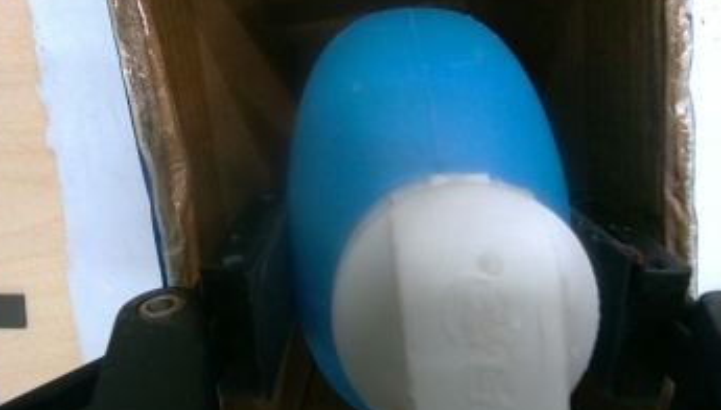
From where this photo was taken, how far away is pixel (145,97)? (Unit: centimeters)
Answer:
The distance between the lens and pixel (145,97) is 8.2 cm.
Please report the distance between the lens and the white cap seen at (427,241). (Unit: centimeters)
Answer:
The white cap seen at (427,241) appears at a camera distance of 5.9 cm.
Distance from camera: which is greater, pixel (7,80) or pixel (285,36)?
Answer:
Of the two, pixel (7,80) and pixel (285,36), the farther is pixel (7,80).
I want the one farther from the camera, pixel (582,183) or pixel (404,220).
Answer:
Given pixel (582,183) and pixel (404,220), the farther one from the lens is pixel (582,183).
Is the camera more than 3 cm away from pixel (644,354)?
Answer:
yes
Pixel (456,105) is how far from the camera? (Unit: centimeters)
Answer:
Pixel (456,105) appears at a camera distance of 7.4 cm.
